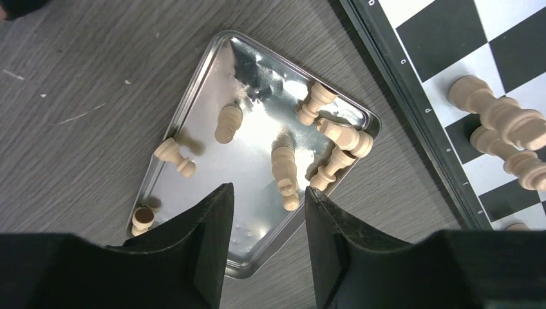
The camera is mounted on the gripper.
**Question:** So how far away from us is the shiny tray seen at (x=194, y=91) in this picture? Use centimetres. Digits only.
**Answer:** 17.5

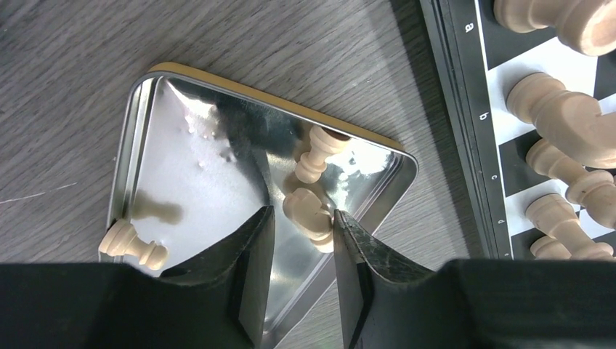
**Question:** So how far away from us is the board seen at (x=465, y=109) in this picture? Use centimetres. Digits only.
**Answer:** 11.1

